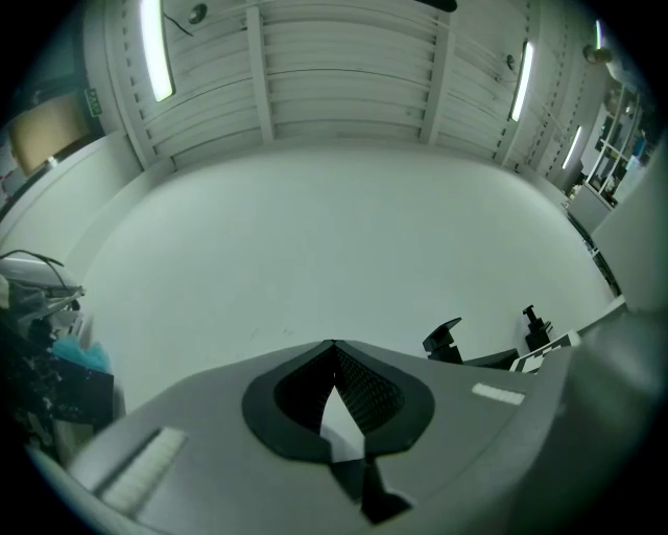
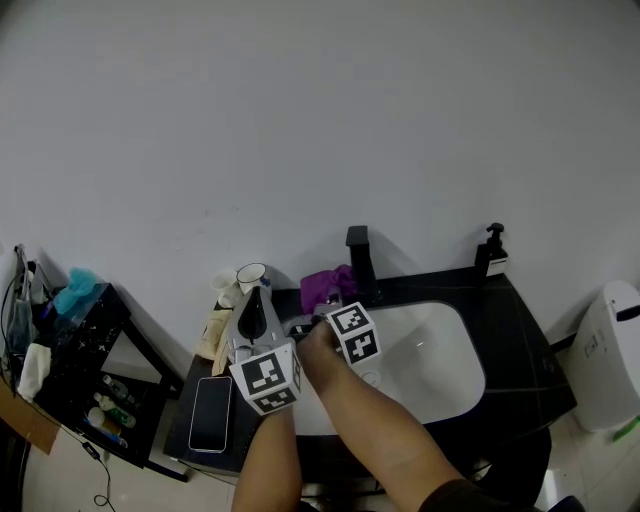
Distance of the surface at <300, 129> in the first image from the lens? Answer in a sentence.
The depth of the surface at <300, 129> in the first image is 147.1cm.
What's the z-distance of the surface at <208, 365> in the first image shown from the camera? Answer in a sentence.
From where the picture was taken, the surface at <208, 365> in the first image shown is about 24.7cm away.
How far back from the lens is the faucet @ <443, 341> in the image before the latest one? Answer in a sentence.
By my estimate, the faucet @ <443, 341> in the image before the latest one is 21.9cm from the camera.
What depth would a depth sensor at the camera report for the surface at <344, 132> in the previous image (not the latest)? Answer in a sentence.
The range from the camera to the surface at <344, 132> in the previous image (not the latest) is 157.7cm.
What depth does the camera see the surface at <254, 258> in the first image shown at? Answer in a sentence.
The range from the camera to the surface at <254, 258> in the first image shown is 42.3cm.
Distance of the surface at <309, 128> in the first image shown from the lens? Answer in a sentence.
The range from the camera to the surface at <309, 128> in the first image shown is 148.3cm.
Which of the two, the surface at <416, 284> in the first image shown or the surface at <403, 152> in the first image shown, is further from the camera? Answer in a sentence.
From the camera's viewpoint, the farther of the surface at <416, 284> in the first image shown and the surface at <403, 152> in the first image shown is the surface at <403, 152> in the first image shown.
